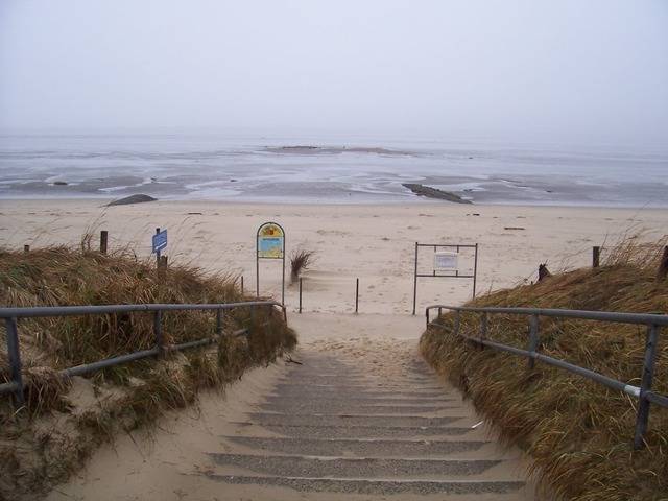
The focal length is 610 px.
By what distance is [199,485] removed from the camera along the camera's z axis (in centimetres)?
358

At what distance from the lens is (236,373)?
5.93 meters

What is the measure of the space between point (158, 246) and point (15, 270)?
3.45m

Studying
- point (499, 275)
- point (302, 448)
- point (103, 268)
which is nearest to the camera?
point (302, 448)

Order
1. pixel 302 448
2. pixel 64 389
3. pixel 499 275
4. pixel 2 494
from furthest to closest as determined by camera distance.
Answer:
pixel 499 275 → pixel 302 448 → pixel 64 389 → pixel 2 494

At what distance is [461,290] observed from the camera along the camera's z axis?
57.2 feet

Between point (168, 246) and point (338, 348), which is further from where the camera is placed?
point (168, 246)

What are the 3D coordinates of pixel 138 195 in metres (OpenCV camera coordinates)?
(-12.83, -3.59, 40.09)

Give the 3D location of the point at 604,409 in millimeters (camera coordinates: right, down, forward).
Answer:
(1585, 931, 3578)

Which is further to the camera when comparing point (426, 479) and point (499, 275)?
point (499, 275)

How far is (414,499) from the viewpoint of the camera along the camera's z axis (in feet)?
11.4

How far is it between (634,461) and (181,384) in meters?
3.02

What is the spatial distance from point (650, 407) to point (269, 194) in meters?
41.0

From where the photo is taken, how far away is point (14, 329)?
10.3ft

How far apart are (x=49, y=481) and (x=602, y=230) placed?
1193 inches

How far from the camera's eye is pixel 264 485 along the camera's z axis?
357cm

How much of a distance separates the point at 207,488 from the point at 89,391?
960 mm

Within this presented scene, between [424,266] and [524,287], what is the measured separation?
11.1m

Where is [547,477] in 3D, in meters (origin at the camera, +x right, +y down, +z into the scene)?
(1.18, 1.25, 3.38)

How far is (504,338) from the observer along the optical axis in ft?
20.3

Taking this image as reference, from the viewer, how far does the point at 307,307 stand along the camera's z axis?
15672 millimetres

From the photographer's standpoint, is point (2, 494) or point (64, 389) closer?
point (2, 494)

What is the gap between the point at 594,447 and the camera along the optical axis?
10.7 ft
